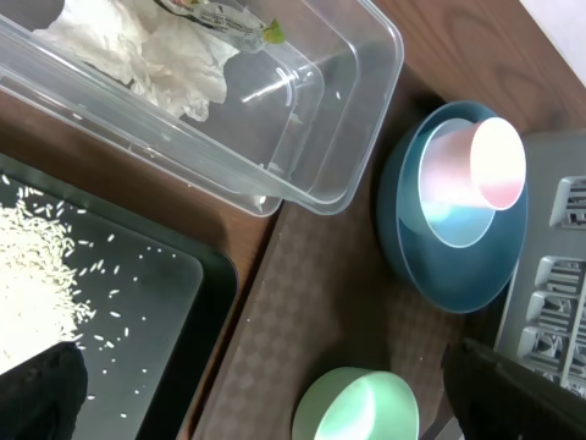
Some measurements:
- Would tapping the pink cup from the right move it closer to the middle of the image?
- yes
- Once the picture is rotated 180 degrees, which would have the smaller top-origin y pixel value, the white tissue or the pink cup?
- the pink cup
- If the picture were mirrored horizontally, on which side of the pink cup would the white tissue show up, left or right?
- right
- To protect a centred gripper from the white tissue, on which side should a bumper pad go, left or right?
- left
